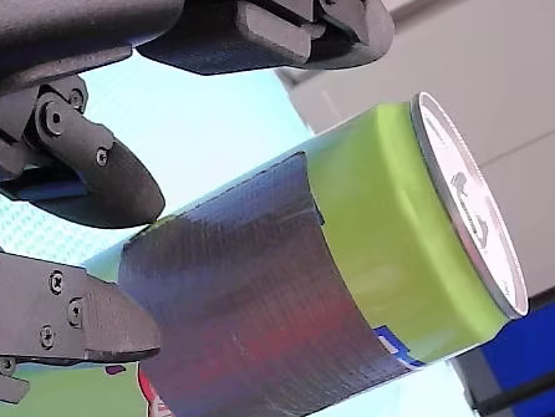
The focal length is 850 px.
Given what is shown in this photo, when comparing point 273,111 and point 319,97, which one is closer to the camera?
point 273,111

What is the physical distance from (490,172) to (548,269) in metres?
0.342

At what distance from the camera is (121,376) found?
0.572ft

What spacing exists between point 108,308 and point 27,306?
23mm

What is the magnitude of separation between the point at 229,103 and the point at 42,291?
1.329 feet

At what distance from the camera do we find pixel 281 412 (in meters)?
0.175

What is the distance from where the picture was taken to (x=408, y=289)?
0.506 ft

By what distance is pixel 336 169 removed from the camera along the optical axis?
16.2 centimetres

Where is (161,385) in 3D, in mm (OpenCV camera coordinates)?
(-24, 37, 172)

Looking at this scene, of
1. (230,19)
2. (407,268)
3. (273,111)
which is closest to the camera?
(230,19)

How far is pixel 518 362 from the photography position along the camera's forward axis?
8.064 feet

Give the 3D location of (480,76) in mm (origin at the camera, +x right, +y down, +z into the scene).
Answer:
(566, -374, 2247)

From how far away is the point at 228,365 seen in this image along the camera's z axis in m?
0.167

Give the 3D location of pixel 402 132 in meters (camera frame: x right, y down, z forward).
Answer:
(0.024, -0.015, 0.161)

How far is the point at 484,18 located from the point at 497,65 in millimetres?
138

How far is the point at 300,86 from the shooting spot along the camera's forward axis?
7.792 feet

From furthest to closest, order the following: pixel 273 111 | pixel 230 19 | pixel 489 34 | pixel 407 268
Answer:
pixel 489 34
pixel 273 111
pixel 407 268
pixel 230 19

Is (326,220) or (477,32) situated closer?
(326,220)

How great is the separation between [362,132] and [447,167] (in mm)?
19

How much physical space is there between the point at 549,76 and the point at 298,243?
7.250ft

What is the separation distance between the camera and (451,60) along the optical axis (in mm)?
2256

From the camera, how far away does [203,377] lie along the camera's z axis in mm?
170

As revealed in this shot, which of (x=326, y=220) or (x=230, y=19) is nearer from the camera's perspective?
(x=230, y=19)
